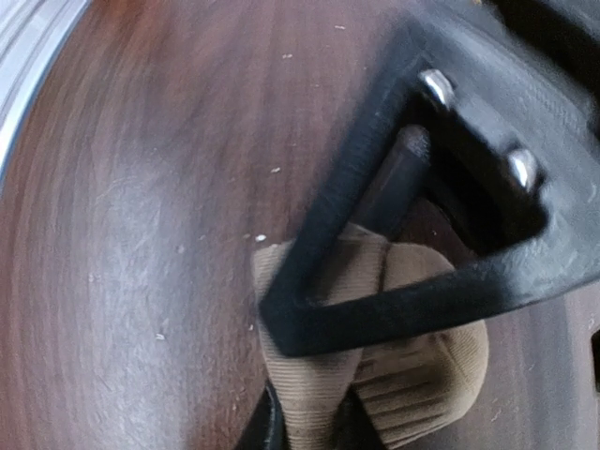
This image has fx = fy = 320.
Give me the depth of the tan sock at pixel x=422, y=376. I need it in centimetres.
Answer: It's 10.3 centimetres away.
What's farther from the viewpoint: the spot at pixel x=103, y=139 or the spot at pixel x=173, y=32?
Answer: The spot at pixel x=173, y=32 is the more distant one.
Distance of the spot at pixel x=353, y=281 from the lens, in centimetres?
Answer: Approximately 9.0 centimetres.
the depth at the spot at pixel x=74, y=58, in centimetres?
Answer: 12.4 centimetres.
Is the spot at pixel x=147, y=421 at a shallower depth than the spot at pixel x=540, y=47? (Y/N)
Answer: N
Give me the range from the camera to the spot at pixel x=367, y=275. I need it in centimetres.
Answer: Approximately 9.8 centimetres.
